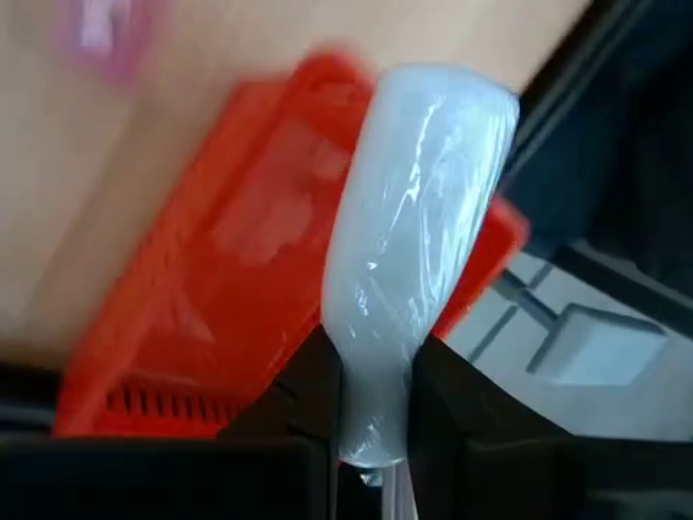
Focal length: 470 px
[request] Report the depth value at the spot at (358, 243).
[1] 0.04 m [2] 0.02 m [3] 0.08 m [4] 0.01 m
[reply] [3] 0.08 m
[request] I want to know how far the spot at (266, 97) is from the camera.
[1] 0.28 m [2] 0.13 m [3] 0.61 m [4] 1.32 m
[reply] [2] 0.13 m
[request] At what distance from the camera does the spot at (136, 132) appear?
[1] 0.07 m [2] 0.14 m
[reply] [2] 0.14 m
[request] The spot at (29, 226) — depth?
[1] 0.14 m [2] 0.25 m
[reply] [1] 0.14 m
